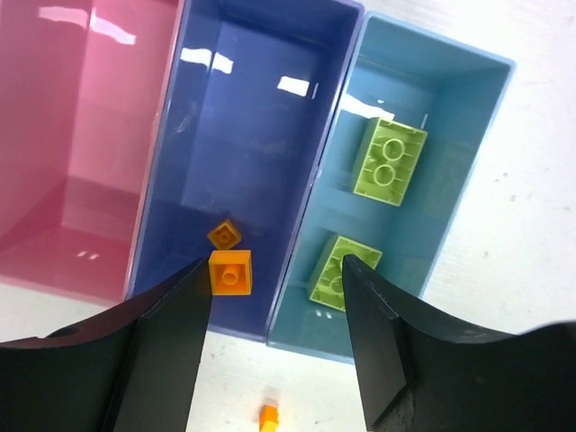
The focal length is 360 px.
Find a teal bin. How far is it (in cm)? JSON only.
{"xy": [450, 108], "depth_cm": 20.5}
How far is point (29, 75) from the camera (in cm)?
17.1
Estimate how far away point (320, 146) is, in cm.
16.5
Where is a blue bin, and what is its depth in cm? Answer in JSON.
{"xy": [247, 117], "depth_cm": 22.5}
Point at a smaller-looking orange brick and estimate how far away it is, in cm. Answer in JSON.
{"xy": [224, 235], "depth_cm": 23.4}
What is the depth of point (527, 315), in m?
0.28
